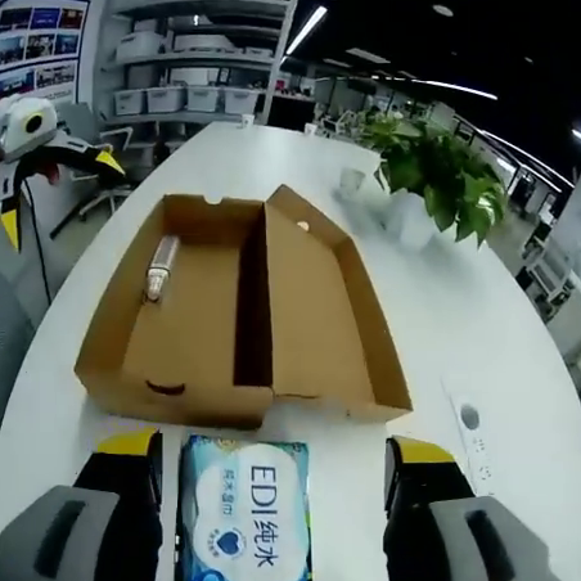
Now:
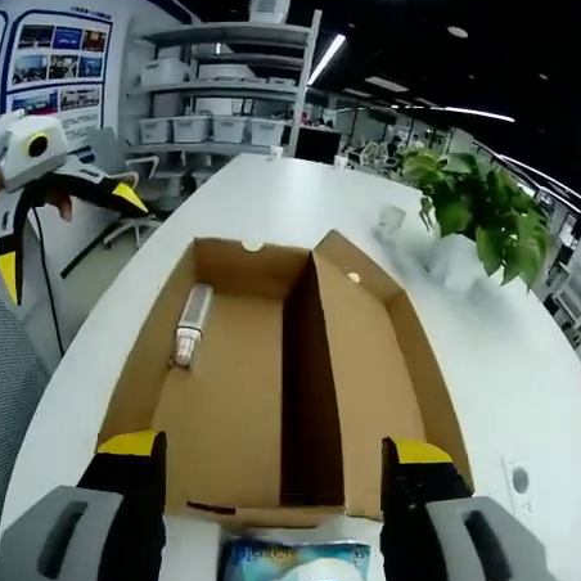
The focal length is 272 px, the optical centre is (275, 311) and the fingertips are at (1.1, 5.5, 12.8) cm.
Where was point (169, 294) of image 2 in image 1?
[141, 241]
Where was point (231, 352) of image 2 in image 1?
[194, 288]
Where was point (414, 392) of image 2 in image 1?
[355, 322]
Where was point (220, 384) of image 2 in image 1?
[184, 314]
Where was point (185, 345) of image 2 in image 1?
[155, 282]
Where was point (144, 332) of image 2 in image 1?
[120, 270]
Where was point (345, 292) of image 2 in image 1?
[293, 237]
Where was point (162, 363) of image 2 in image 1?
[135, 297]
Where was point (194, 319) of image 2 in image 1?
[163, 261]
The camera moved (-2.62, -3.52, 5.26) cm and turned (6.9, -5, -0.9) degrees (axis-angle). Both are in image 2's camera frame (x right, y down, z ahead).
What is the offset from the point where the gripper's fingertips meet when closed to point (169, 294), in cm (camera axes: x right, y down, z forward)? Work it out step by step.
Same point in image 1: (141, 241)
Lens distortion: too large to triangulate
Estimated depth: about 25.7 cm
Right of the camera: about -10.6 cm
Down from the camera: about -1.7 cm
From the fingertips = (right, down, depth) - fingertips = (-10.6, -1.7, 25.7) - (1.1, 5.5, 12.8) = (-11.7, -7.2, 12.9) cm
Is that point where the fingertips would close? no
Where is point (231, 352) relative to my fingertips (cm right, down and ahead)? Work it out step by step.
Same point in image 1: (194, 288)
Lens distortion: small
Without the rotation = (194, 288) rotated by (-6.9, 5, 0.9) degrees = (220, 320)
Disparity in y = 320 - 352 = -32 px
Pixels from centre = 320 - 311 = 9 px
Depth = (focal length * move down - pixels from centre * move ahead) / disparity = (272 * (-3.52) - 9 * 5.26) / (-32) = (-957.44 - 47.34) / (-32) = -1004.78 / (-32) = 31.4 cm
Right of the camera = (x - centre x) * depth / focal length = (231 - 275) * 31.4 / 272 = -5.1 cm
Down from the camera = (y - centre y) * depth / focal length = (352 - 311) * 31.4 / 272 = 4.7 cm
From the fingertips = (right, down, depth) - fingertips = (-5.1, 4.7, 31.4) - (1.1, 5.5, 12.8) = (-6.2, -0.8, 18.6) cm
Is that point where the fingertips would close? no
